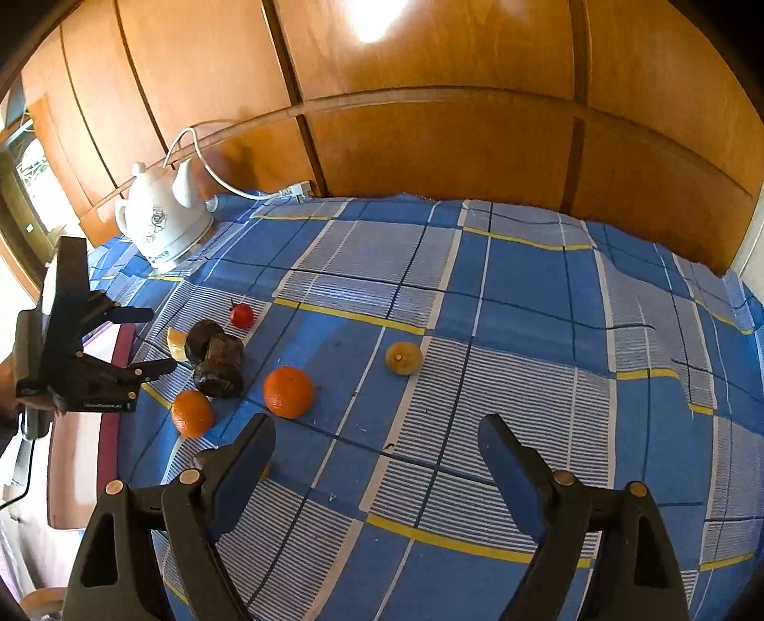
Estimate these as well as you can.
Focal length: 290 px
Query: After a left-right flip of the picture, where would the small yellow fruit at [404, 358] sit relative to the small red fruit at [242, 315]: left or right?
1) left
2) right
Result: 1)
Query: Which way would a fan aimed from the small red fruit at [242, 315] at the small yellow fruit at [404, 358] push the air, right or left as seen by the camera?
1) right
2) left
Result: 1)
